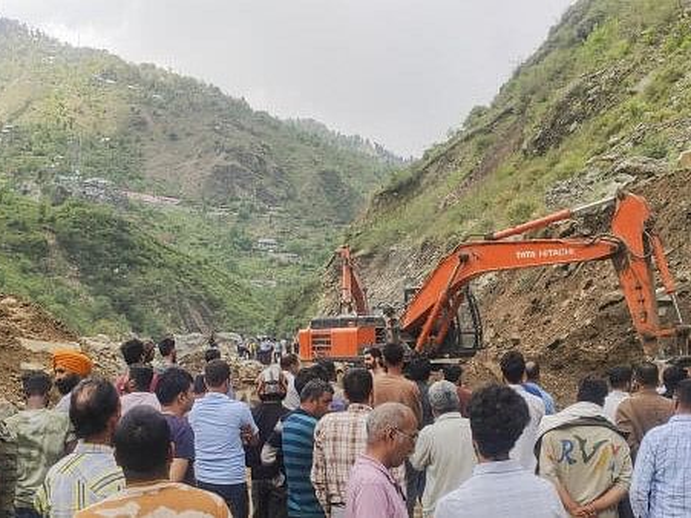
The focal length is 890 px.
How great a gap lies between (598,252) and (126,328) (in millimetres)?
47775

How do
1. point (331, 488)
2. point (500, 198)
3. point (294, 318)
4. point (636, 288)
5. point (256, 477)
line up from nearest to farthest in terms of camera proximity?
point (331, 488) < point (256, 477) < point (636, 288) < point (500, 198) < point (294, 318)

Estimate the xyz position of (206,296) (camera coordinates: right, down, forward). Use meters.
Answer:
(-12.07, 3.25, 77.09)

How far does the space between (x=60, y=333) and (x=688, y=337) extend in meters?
13.3

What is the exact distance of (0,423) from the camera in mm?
5264

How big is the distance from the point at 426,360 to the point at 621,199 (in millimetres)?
7711

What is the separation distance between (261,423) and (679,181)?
14475 mm

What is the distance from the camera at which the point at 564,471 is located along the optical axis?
5425mm

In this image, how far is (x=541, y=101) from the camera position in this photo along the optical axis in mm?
37334

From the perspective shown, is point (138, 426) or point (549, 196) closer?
point (138, 426)

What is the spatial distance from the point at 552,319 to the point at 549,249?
4.72 meters

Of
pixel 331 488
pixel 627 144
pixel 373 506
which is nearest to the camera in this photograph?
pixel 373 506

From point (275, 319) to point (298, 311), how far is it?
4433 mm

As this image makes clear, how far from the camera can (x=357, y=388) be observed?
18.4 feet

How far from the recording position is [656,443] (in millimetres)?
5251

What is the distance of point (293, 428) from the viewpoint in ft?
19.9

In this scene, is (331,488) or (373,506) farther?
(331,488)

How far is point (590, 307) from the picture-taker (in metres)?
18.8

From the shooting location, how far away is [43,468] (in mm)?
5351

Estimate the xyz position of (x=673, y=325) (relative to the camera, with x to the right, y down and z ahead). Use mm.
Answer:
(5846, 1189, 15898)

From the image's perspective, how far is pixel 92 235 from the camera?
2678 inches

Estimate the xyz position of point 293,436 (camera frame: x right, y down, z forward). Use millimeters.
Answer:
(-354, 1202, 6050)

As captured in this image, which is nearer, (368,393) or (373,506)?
(373,506)
